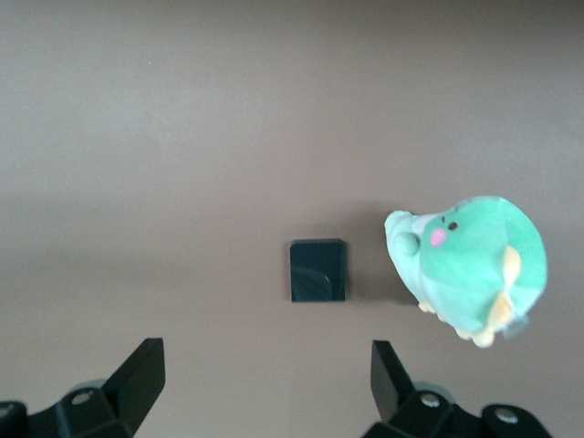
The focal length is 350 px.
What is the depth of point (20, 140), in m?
0.470
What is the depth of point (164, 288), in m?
0.491
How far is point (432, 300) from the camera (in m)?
0.336
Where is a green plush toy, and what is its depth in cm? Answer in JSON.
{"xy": [471, 260], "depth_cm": 29.2}
